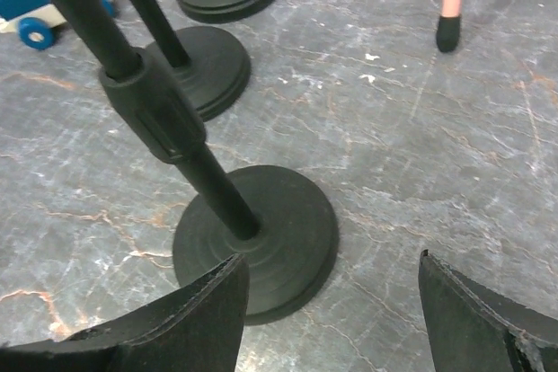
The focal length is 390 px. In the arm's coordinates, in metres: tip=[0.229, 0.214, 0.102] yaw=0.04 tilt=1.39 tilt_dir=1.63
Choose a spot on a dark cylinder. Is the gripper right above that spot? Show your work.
Dark cylinder: at (105, 39)
Spot straight below the gripper: (353, 319)
Offset right in the image ≈ -0.060 m
Offset up in the image ≈ 0.046 m
Image right, in the arm's axes = (cos(yaw), sin(yaw)) = (cos(0.04), sin(0.04)) = (0.999, 0.040)
Image up, in the arm's axes = (-sin(yaw), cos(yaw)) = (-0.040, 0.999)
Move = offset right * image right + offset up * image up = -0.060 * (0.999, 0.040) + 0.046 * (-0.040, 0.999) = (-0.062, 0.044) m
Target = tip + move = (0.229, 0.214) + (-0.062, 0.044) = (0.167, 0.258) m
Length of the move = sqrt((-0.062)^2 + 0.044^2) = 0.076 m
Lined up (within 0.02 m)? 0.076 >= 0.02, so no
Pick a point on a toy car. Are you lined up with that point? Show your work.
Toy car: at (33, 31)
Spot straight below the gripper: (353, 319)
Offset right in the image ≈ -0.301 m
Offset up in the image ≈ 0.281 m
Image right, in the arm's axes = (cos(yaw), sin(yaw)) = (cos(0.04), sin(0.04)) = (0.999, 0.040)
Image up, in the arm's axes = (-sin(yaw), cos(yaw)) = (-0.040, 0.999)
Move = offset right * image right + offset up * image up = -0.301 * (0.999, 0.040) + 0.281 * (-0.040, 0.999) = (-0.312, 0.269) m
Target = tip + move = (0.229, 0.214) + (-0.312, 0.269) = (-0.083, 0.483) m
Length of the move = sqrt((-0.312)^2 + 0.269^2) = 0.412 m
Lined up (within 0.02 m)? 0.412 >= 0.02, so no
